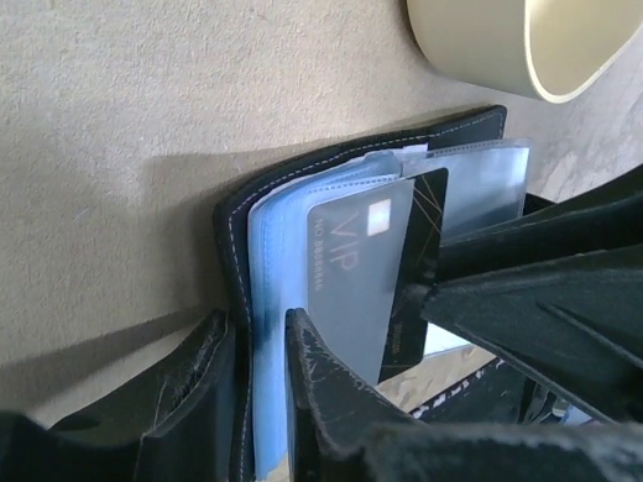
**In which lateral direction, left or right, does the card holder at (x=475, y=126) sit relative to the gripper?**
Pretty sure it's right.

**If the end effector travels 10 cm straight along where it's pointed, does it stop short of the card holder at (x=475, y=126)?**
nope

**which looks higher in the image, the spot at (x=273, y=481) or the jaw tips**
The jaw tips are higher in the image.

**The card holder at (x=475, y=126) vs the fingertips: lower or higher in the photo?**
In the photo, the card holder at (x=475, y=126) appears higher than the fingertips.

